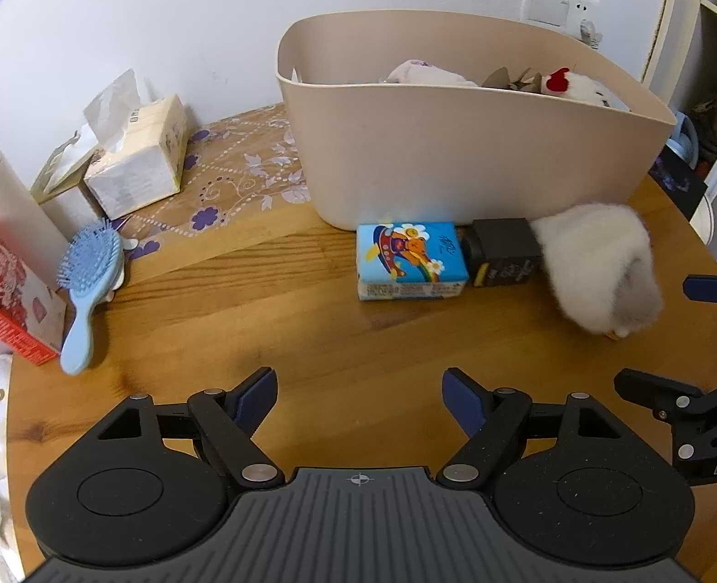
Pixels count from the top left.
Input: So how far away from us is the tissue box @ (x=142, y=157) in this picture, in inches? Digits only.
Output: 9.2
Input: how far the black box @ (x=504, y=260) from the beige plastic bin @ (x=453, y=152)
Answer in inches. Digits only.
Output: 2.8
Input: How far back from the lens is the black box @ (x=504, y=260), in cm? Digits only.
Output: 19.1
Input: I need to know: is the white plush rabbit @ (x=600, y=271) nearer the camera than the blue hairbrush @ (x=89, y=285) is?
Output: yes
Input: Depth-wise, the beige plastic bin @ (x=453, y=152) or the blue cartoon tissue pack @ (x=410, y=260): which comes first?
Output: beige plastic bin
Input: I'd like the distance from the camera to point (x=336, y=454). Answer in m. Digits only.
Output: 0.165
